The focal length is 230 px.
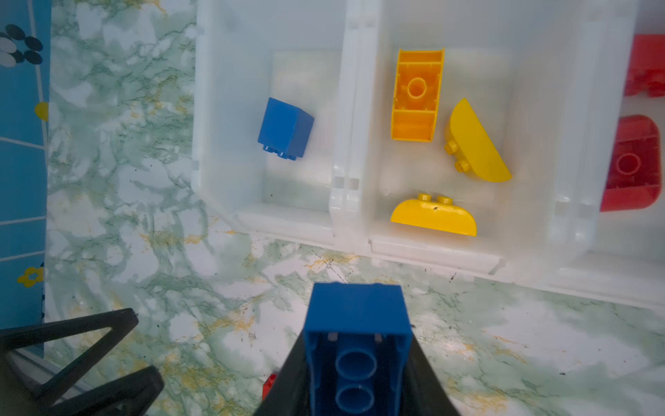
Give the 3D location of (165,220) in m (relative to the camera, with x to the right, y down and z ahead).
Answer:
(-0.230, 0.020, 0.287)

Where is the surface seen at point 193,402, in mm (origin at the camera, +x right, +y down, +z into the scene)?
(-201, 237, 295)

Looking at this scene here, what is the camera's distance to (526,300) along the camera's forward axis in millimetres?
198

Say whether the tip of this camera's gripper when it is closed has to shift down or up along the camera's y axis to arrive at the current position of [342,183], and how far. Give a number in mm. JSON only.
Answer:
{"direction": "up", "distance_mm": 62}

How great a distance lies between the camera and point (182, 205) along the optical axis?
279 millimetres

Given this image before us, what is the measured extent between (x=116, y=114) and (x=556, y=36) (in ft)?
1.454

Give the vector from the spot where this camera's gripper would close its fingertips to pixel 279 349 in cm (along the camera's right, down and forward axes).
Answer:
(-7.8, 10.3, 16.5)

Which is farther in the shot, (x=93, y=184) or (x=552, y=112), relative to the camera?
(x=93, y=184)

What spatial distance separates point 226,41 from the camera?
17.8 centimetres

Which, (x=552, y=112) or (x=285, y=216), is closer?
(x=552, y=112)

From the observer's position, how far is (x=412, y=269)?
0.219 m

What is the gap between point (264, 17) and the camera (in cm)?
18.1

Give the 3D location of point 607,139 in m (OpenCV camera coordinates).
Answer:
(0.125, -0.029, 0.113)

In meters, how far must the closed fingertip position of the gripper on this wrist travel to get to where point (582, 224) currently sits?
0.127

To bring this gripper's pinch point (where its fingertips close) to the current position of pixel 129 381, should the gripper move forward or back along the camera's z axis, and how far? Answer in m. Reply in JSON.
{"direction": "forward", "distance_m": 0.023}

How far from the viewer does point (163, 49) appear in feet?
0.886

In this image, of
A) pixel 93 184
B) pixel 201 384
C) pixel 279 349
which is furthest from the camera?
pixel 93 184

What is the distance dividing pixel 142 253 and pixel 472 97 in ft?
1.349

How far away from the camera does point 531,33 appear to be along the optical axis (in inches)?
6.36

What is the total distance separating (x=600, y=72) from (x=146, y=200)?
42.2 cm

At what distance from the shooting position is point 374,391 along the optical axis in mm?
79

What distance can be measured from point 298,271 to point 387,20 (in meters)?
0.218

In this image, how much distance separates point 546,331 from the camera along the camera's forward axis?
19.6 centimetres

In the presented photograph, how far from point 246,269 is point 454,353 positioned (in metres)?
0.226

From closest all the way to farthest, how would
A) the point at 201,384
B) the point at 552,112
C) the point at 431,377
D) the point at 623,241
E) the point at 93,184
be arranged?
the point at 431,377
the point at 552,112
the point at 623,241
the point at 201,384
the point at 93,184

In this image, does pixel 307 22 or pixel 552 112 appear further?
pixel 307 22

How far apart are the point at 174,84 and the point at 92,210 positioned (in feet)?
0.676
